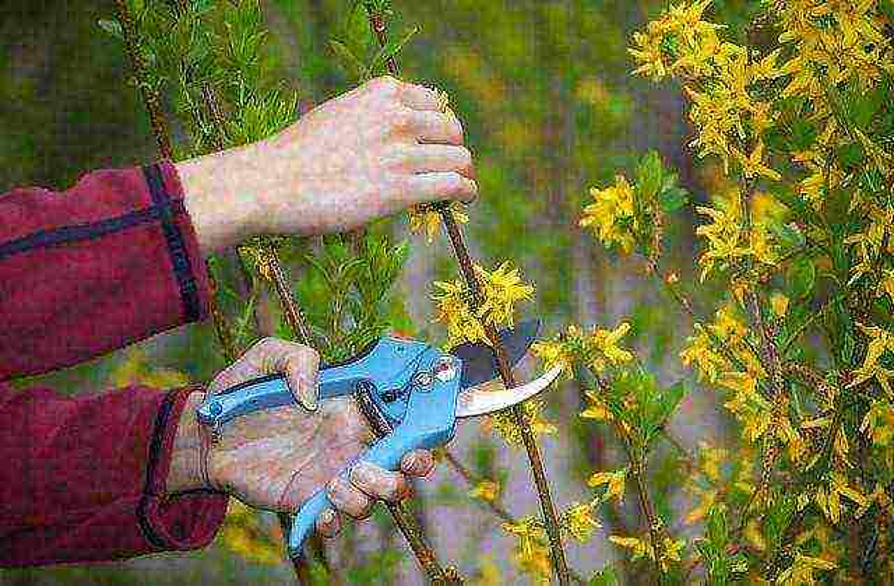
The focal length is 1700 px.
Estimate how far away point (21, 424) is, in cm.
101.9
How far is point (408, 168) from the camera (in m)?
0.895
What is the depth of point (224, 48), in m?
1.027
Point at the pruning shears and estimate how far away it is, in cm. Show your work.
Location: (396, 399)
Endpoints: (214, 432), (558, 368)
Apparent span = √((558 - 214)² + (432 - 368)²) = 350 px
Real span ≈ 19.5 cm
Depth = focal length · real span / apparent span = 1700 · 19.5 / 350 = 94.7 cm
